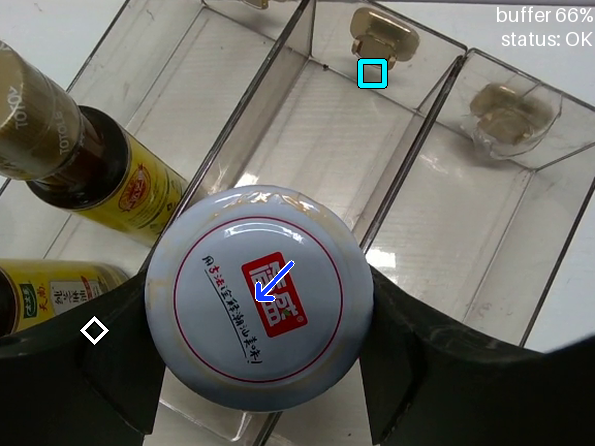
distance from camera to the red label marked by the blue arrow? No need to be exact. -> Approximately 11 cm
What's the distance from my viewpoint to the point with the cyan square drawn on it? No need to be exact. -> Approximately 24 cm
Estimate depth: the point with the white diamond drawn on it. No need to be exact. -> Approximately 8 cm
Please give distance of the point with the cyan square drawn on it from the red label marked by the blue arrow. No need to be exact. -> Approximately 18 cm
